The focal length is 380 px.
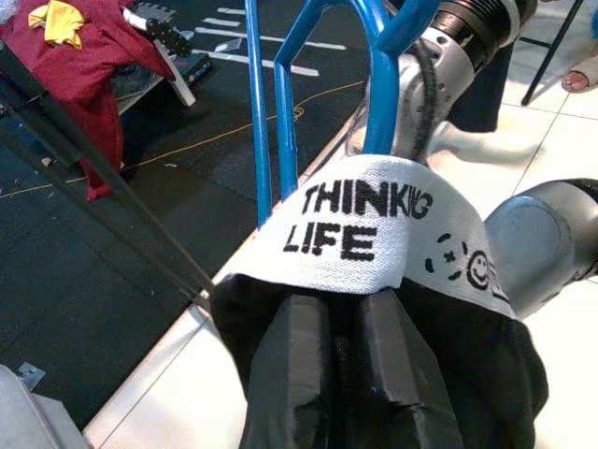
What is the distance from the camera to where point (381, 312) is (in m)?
0.073

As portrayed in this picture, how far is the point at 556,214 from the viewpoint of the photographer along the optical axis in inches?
10.24

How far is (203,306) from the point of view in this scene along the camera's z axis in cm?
94.7

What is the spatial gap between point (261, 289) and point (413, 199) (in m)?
0.040

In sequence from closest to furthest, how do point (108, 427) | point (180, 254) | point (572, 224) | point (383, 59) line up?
point (383, 59) → point (572, 224) → point (180, 254) → point (108, 427)

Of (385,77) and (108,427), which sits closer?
(385,77)

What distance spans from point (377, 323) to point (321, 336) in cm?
1.1

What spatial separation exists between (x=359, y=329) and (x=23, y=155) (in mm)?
687

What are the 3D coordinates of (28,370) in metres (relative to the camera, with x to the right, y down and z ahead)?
(-0.765, 0.408, 1.056)

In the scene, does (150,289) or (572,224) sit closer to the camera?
(572,224)

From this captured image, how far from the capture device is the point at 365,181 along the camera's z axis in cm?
7.9

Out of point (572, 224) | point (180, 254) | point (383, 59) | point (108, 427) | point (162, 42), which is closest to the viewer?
point (383, 59)

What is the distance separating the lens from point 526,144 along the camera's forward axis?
1.095 metres

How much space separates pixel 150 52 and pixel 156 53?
22 millimetres

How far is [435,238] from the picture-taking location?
0.098 m

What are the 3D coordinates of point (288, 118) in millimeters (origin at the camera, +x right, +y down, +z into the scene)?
(-7, -48, 173)

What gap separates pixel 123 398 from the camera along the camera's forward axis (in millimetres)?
958

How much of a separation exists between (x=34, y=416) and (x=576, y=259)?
0.847 meters

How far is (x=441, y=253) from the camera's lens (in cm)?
10.0

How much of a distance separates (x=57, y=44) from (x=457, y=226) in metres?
1.506

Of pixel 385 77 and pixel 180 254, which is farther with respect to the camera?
pixel 180 254

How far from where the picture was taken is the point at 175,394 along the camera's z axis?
3.059 feet

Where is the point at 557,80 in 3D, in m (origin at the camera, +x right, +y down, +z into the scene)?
(0.803, -0.453, 1.194)
